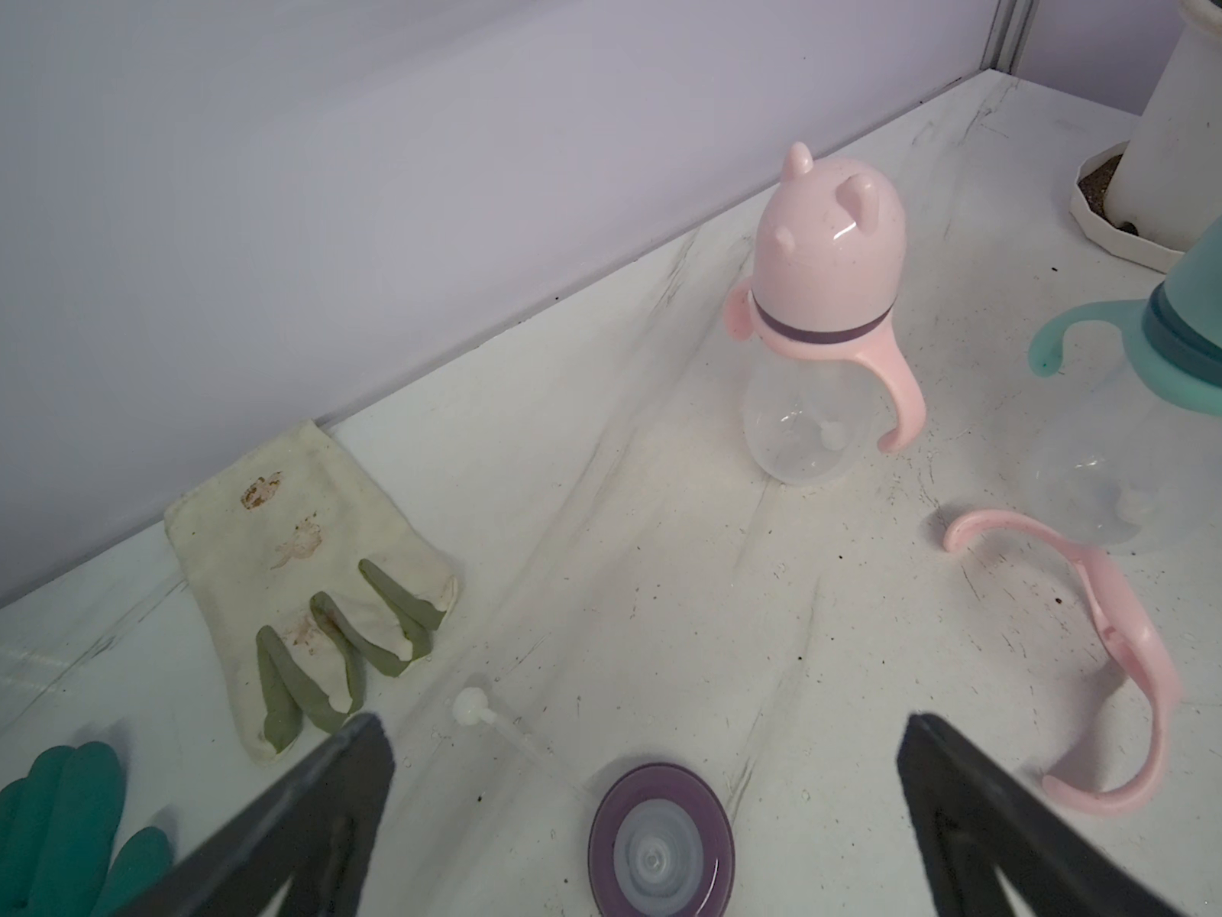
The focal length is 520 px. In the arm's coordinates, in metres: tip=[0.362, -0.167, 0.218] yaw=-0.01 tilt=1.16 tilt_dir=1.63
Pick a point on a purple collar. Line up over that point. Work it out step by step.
Purple collar: pixel (660, 842)
Going straight down, the gripper lands at: (721, 834)
Offset right in the image ≈ -0.027 m
Offset up in the image ≈ -0.002 m
Image right, in the arm's axes = (cos(yaw), sin(yaw)) = (cos(-0.01), sin(-0.01)) = (1.000, -0.010)
Image up, in the arm's axes = (-sin(yaw), cos(yaw)) = (0.010, 1.000)
Move = offset right × image right + offset up × image up = -0.027 × (1.000, -0.010) + (-0.002) × (0.010, 1.000) = (-0.027, -0.002) m
Goal = tip + move = (0.362, -0.167) + (-0.027, -0.002) = (0.335, -0.169) m
Length of the move = √((-0.027)² + (-0.002)²) = 0.027 m
Lined up already (within 0.02 m)? 0.027 ≥ 0.02, so no
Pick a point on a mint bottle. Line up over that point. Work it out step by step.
Mint bottle: pixel (1217, 316)
Going straight down, the gripper lands at: (721, 834)
Offset right in the image ≈ 0.203 m
Offset up in the image ≈ 0.133 m
Image right, in the arm's axes = (cos(yaw), sin(yaw)) = (cos(-0.01), sin(-0.01)) = (1.000, -0.010)
Image up, in the arm's axes = (-sin(yaw), cos(yaw)) = (0.010, 1.000)
Move = offset right × image right + offset up × image up = 0.203 × (1.000, -0.010) + 0.133 × (0.010, 1.000) = (0.204, 0.131) m
Goal = tip + move = (0.362, -0.167) + (0.204, 0.131) = (0.566, -0.036) m
Length of the move = √(0.204² + 0.131²) = 0.242 m
Lined up already (within 0.02 m)? 0.242 ≥ 0.02, so no
